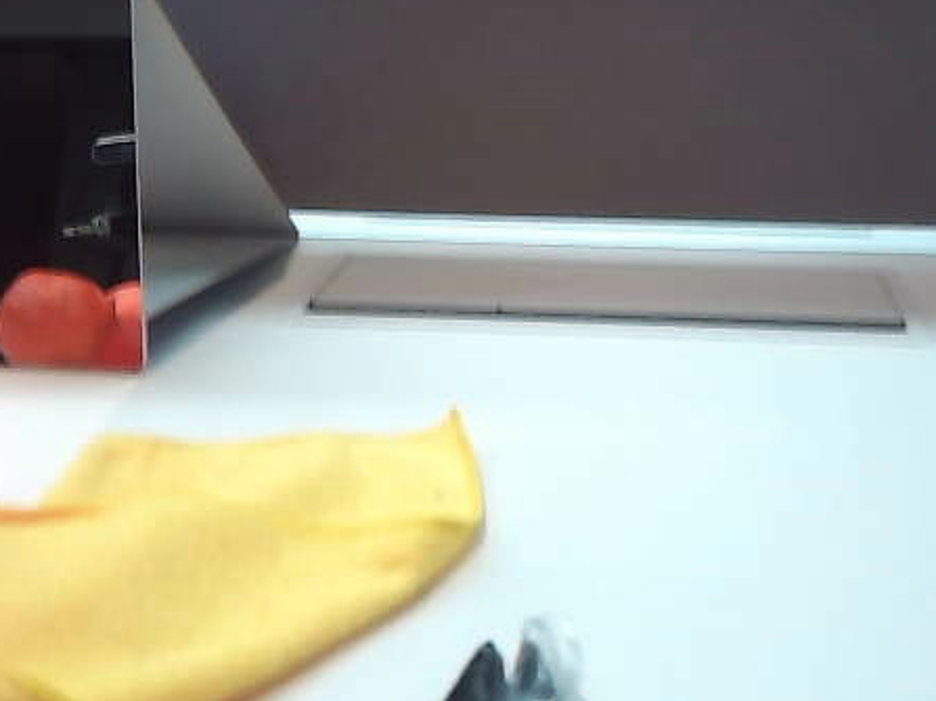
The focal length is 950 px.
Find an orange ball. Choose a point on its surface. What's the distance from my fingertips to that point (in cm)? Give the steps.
Where the fingertips would meet: at (513, 660), depth ≈ 9.6 cm
Orange ball: at (53, 314), depth ≈ 51.8 cm
Ahead = object depth − fingertip depth = 51.8 − 9.6 = 42.2 cm
Right of the fingertips ≈ -28.8 cm
Down from the fingertips ≈ -2.4 cm
Distance = √(ahead² + right² + down²) = √(42.2² + (-28.8)² + (-2.4)²) = 51.1 cm
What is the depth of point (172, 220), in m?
0.540
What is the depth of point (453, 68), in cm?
65.9
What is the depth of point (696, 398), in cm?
50.0
